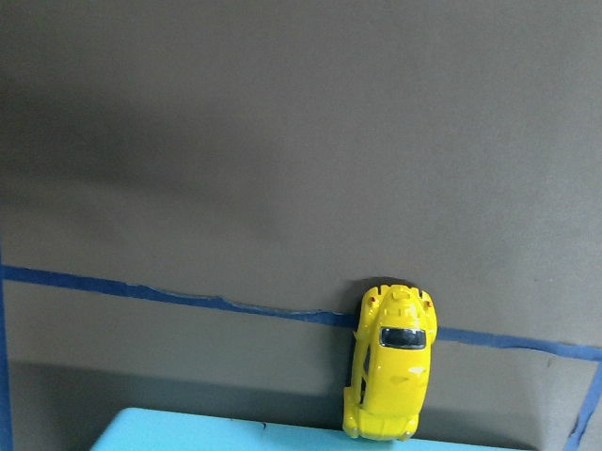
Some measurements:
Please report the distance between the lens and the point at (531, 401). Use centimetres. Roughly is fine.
29 centimetres

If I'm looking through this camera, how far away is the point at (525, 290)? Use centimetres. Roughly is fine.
27 centimetres

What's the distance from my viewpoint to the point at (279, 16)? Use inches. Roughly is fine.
9 inches

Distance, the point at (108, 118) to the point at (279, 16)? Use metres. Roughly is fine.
0.11 metres

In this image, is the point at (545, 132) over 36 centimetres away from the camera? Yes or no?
no

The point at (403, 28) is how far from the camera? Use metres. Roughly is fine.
0.23 metres

